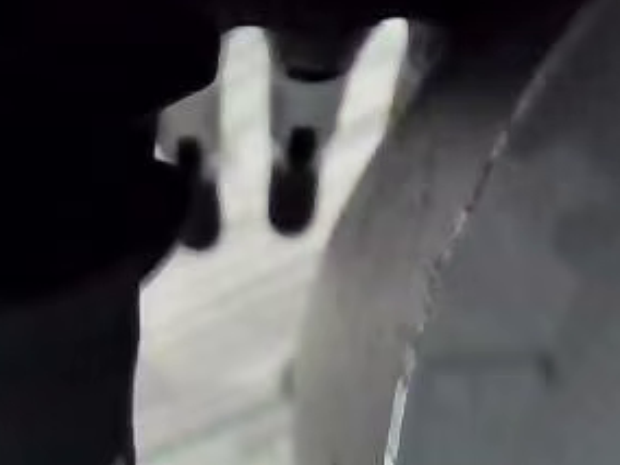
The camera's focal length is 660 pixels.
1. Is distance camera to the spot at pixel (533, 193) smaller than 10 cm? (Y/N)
Y
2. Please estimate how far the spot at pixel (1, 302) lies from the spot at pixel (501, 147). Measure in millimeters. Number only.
54
